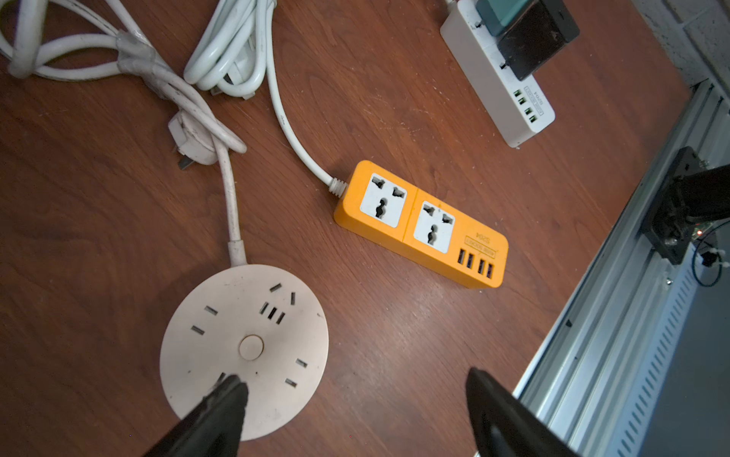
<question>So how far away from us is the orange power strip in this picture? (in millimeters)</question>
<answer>212 mm</answer>
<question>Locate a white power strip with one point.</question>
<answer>(497, 75)</answer>
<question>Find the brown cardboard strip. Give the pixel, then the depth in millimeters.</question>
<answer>not found</answer>
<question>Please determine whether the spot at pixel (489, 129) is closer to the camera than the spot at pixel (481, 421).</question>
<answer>no</answer>
